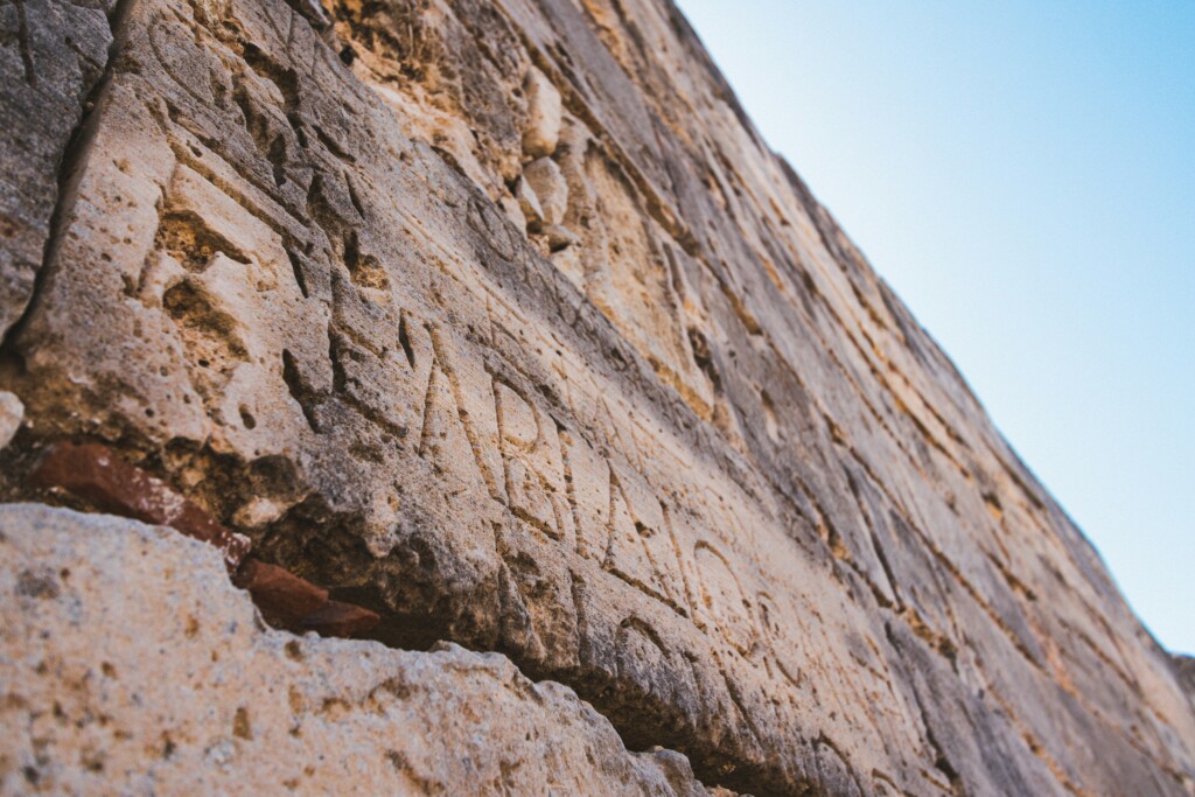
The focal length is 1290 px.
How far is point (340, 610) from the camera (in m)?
0.772
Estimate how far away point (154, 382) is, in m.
0.724
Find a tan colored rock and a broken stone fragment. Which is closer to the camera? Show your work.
Tan colored rock: at (542, 114), depth ≈ 148.9 cm
Broken stone fragment: at (132, 494), depth ≈ 70.4 cm
Comparison: 70.4 < 148.9
Answer: broken stone fragment
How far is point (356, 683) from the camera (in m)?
0.712
